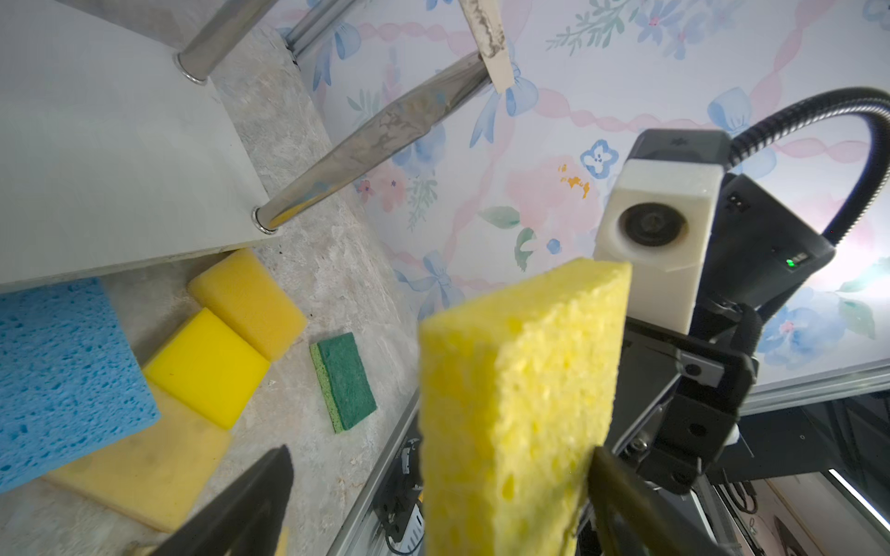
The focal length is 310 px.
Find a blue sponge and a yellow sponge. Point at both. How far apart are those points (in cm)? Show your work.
Blue sponge: pixel (75, 394), depth ≈ 19.8 cm
Yellow sponge: pixel (236, 288), depth ≈ 33.0 cm
Offset in the image plane ≈ 6.5 cm
Depth offset = 33.0 − 19.8 = 13.2 cm
Distance = √(offset in the image plane² + depth offset²) = √(6.5² + 13.2²) = 14.7 cm
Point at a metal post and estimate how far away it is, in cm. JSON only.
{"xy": [406, 120], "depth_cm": 26.9}
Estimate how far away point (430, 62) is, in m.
0.634
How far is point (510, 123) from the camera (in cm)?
61.7
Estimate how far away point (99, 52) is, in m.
0.255
